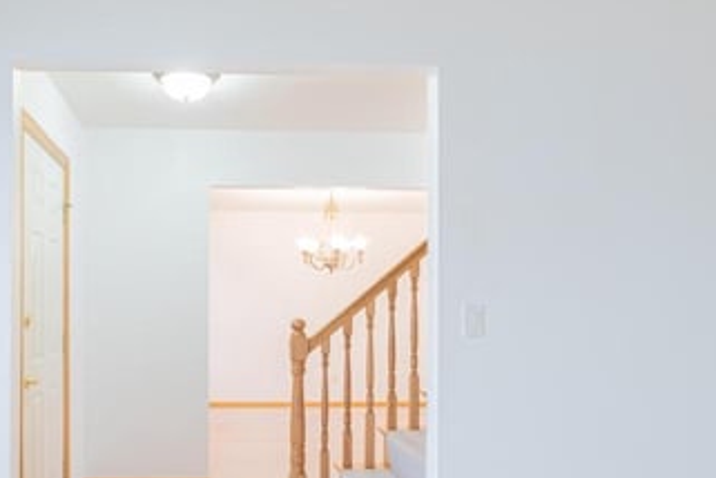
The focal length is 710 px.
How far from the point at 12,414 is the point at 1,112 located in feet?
3.42

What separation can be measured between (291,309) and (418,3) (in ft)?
20.9

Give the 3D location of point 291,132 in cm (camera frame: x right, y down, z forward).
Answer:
(-48, -71, 489)

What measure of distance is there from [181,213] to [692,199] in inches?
123

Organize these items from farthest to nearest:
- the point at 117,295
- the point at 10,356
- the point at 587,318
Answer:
the point at 117,295
the point at 587,318
the point at 10,356

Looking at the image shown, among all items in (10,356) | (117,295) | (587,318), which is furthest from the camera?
(117,295)

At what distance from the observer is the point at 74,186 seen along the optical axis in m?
4.33

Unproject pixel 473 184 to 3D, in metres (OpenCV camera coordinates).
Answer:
(0.40, -0.18, 2.63)

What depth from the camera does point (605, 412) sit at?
8.64 feet

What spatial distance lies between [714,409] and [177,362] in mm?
3190

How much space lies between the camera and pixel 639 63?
2.78m

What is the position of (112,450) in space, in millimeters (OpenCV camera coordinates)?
(-1668, 1433, 4517)

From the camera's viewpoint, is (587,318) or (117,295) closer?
(587,318)

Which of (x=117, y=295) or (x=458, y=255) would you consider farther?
(x=117, y=295)

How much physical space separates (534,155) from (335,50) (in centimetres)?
80

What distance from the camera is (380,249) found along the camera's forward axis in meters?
8.93

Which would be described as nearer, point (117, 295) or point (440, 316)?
point (440, 316)

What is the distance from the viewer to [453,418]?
2.53m

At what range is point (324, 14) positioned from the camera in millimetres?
2588

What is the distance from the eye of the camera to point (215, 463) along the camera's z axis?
5404 millimetres

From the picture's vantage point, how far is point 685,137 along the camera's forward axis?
9.14 feet

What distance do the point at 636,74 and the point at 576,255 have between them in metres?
0.68

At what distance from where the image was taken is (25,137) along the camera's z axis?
3.16 metres
